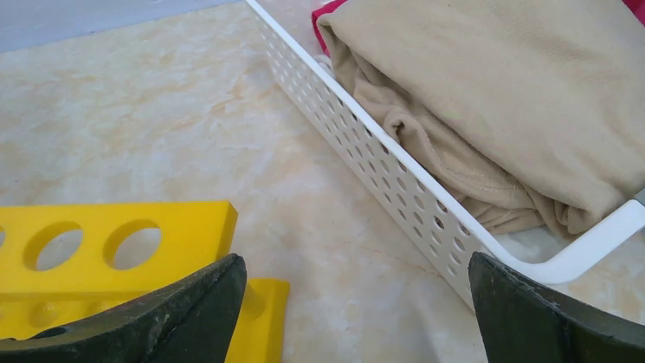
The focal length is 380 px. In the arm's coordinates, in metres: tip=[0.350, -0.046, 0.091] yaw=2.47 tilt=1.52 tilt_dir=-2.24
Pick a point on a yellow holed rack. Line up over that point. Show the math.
Yellow holed rack: pixel (60, 294)
Where the gripper would land: (368, 329)
Error right in the image ≈ -0.109 m
Error up in the image ≈ -0.016 m (measured in the arm's xy plane; from this camera angle, the point appears above the landing spot)
Image right, in the arm's axes = (cos(yaw), sin(yaw)) = (cos(2.47), sin(2.47)) = (-0.783, 0.622)
Image up, in the arm's axes = (-sin(yaw), cos(yaw)) = (-0.622, -0.783)
Move = error right × image right + error up × image up = -0.109 × (-0.783, 0.622) + (-0.016) × (-0.622, -0.783) = (0.095, -0.055) m
Target = tip + move = (0.350, -0.046) + (0.095, -0.055) = (0.445, -0.101) m
Length of the move = √(0.095² + (-0.055)²) = 0.110 m
Lined up to begin with (within 0.02 m)? 0.110 ≥ 0.02, so no
